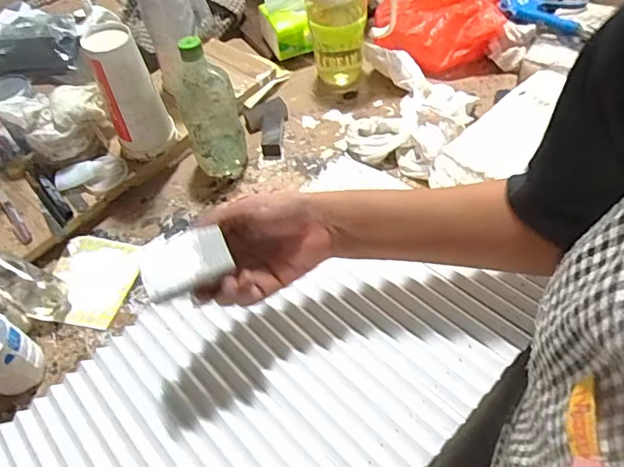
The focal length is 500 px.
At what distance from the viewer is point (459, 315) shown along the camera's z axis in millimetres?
455

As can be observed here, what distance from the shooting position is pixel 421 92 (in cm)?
75.2

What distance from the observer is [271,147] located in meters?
0.76

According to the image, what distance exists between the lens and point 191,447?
1.353 feet

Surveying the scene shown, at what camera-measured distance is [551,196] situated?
0.35 m

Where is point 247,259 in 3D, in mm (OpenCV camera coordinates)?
(-55, 23, 430)

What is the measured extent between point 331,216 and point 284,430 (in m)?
0.18

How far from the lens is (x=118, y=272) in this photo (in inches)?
25.74

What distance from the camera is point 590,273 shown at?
0.804 feet

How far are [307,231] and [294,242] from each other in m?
0.02

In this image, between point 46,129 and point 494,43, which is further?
point 494,43

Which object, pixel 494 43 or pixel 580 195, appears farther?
pixel 494 43

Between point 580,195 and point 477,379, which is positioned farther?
point 477,379

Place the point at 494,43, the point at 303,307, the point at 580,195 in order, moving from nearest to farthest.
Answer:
the point at 580,195 < the point at 303,307 < the point at 494,43

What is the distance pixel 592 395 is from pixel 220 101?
21.55 inches

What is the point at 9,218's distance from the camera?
0.67 m

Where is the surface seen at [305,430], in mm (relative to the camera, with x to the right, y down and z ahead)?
(-5, 160, 406)

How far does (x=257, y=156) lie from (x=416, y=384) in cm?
44.8

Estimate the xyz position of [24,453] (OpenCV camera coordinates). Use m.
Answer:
(-0.242, 0.185, 0.420)

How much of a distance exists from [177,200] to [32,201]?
0.19 metres

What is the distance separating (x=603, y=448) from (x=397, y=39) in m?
0.72

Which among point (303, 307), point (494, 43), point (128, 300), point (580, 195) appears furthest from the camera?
point (494, 43)

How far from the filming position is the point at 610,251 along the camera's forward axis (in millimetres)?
236
